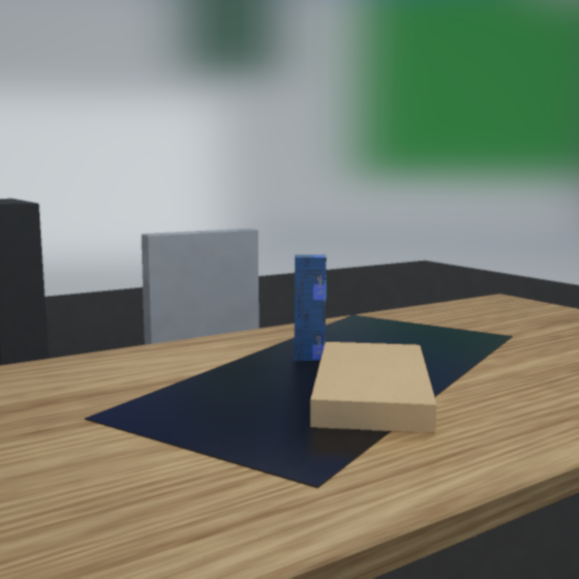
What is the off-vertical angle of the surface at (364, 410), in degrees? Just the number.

0

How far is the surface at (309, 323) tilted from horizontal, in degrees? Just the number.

90

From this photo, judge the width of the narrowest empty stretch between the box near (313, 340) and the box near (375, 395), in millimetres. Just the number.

12

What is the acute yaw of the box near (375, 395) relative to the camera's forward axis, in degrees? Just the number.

7

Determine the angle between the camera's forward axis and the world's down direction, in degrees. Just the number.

80

